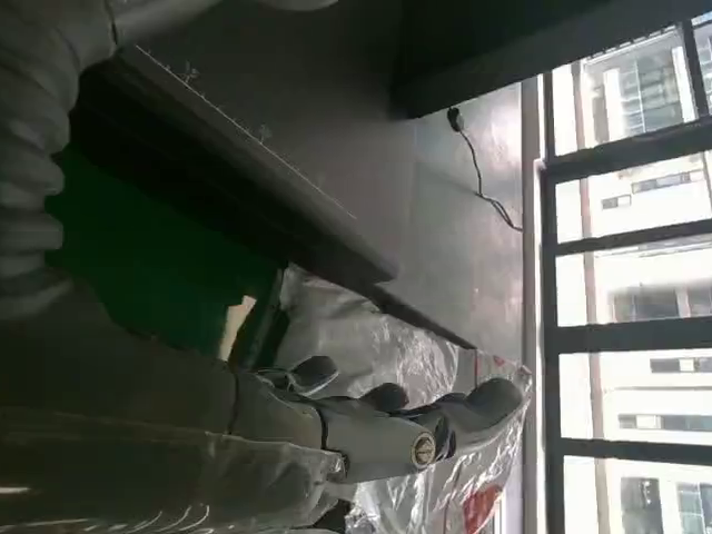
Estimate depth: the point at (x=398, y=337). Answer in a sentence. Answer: The distance from the camera to the point at (x=398, y=337) is 415 mm.
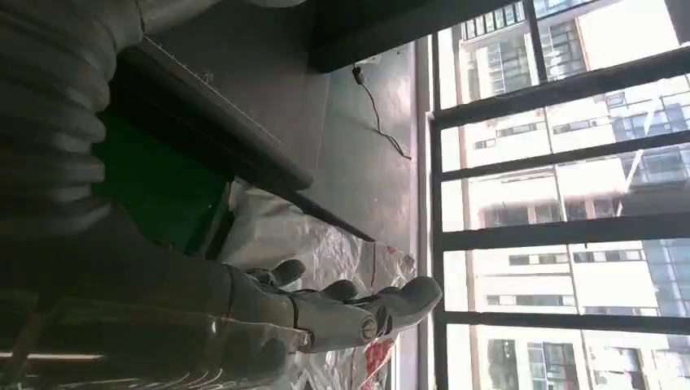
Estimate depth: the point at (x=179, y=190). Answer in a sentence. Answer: The distance from the camera to the point at (x=179, y=190) is 331 mm.
